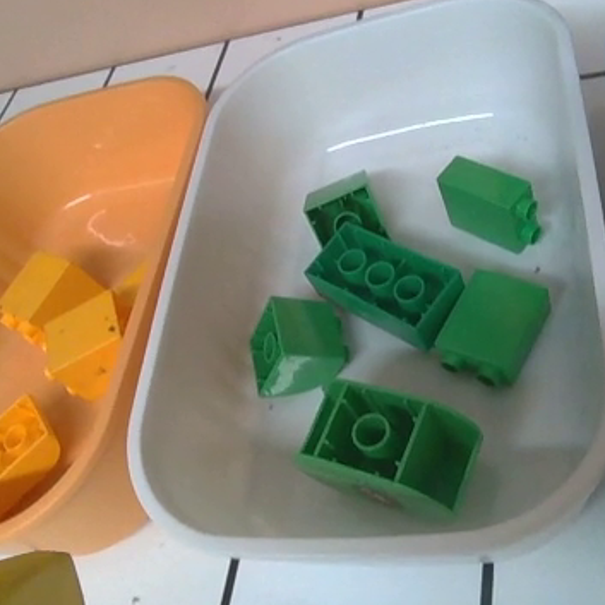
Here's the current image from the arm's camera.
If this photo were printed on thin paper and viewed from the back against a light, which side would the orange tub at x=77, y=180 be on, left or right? Right.
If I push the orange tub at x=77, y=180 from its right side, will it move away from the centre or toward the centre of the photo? Away from the centre.
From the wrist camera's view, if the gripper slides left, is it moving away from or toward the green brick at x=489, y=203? Away from.
